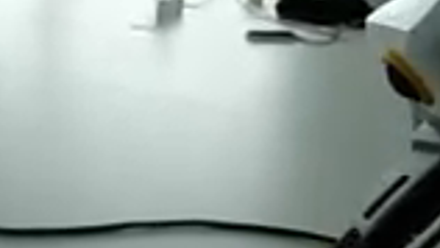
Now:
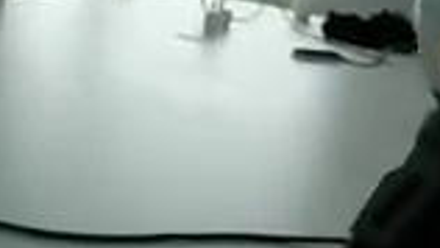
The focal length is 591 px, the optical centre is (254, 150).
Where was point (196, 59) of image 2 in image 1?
[150, 49]
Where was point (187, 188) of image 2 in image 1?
[147, 176]
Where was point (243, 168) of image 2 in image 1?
[202, 153]
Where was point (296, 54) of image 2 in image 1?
[250, 36]
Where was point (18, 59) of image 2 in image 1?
out of view
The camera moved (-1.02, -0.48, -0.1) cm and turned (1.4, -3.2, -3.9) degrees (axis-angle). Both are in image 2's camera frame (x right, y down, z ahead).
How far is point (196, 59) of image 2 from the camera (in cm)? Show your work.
Match in image 1: (150, 49)
Lens distortion: small
Corrected for the turn = (150, 49) rotated by (-1.4, 3.2, 3.9) degrees = (191, 59)
Parallax in x = 191 - 196 = -5 px, too small to triangulate
Depth: about 117.3 cm
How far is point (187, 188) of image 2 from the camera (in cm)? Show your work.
Match in image 1: (147, 176)
Lens distortion: small
Corrected for the turn = (147, 176) rotated by (-1.4, 3.2, 3.9) degrees = (179, 184)
Parallax in x = 179 - 187 = -8 px, too small to triangulate
Depth: about 63.8 cm
